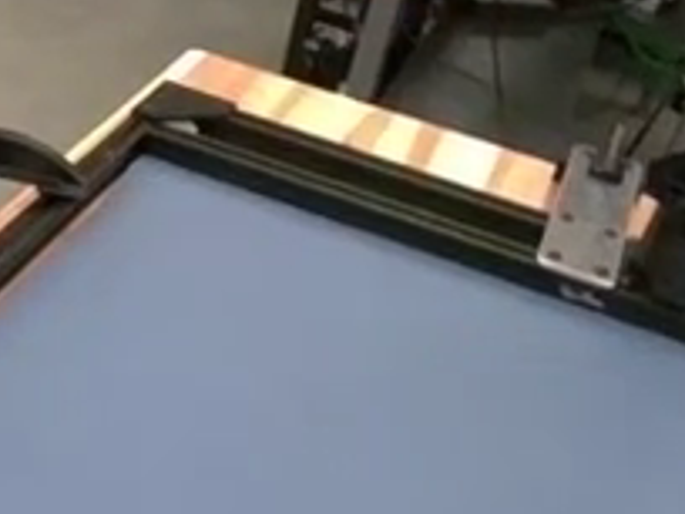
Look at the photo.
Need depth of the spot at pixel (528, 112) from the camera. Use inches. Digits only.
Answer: 99.8
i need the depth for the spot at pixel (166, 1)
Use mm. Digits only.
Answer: 2906
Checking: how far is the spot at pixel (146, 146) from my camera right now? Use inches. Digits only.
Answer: 30.1
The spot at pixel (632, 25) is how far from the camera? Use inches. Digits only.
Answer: 117.3
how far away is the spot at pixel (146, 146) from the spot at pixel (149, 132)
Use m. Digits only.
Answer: 0.009
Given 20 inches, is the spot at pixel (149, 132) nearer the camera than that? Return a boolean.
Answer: False
